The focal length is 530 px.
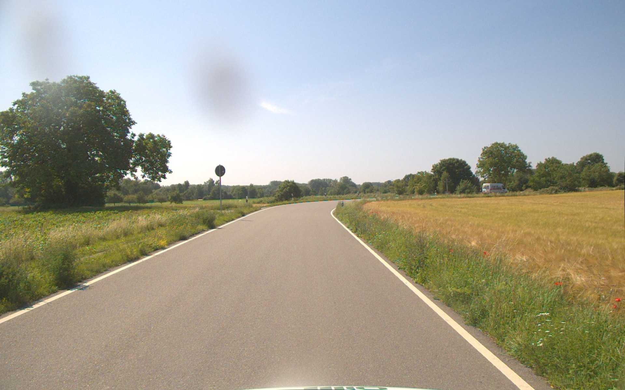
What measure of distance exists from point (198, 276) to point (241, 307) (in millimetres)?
2881

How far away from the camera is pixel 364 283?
9.05 m

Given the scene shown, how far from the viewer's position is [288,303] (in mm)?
7268

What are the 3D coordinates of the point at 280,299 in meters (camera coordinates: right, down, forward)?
(-0.53, 1.49, 7.63)

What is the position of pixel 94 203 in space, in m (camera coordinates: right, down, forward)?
(-25.64, 1.29, 60.34)

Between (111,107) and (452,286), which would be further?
(111,107)

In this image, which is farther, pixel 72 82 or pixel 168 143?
pixel 168 143

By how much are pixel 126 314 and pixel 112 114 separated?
6357 cm

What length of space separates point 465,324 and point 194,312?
3379 mm

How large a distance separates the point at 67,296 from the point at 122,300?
102cm

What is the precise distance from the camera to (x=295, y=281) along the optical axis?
29.7 feet

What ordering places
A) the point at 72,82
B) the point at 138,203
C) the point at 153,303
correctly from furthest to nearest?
the point at 72,82 > the point at 138,203 > the point at 153,303

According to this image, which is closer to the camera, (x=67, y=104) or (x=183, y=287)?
(x=183, y=287)

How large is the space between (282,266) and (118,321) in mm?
4968

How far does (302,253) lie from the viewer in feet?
44.5

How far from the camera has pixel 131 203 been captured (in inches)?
2156

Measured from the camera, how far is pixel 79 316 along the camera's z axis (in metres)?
6.52

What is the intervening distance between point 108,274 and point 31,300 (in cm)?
226

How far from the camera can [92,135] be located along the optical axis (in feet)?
184

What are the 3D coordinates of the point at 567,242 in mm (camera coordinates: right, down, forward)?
(5965, 1155, 12521)

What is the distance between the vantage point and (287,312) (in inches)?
267

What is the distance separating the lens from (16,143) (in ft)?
186

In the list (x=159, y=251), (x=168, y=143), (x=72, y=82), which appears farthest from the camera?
(x=168, y=143)
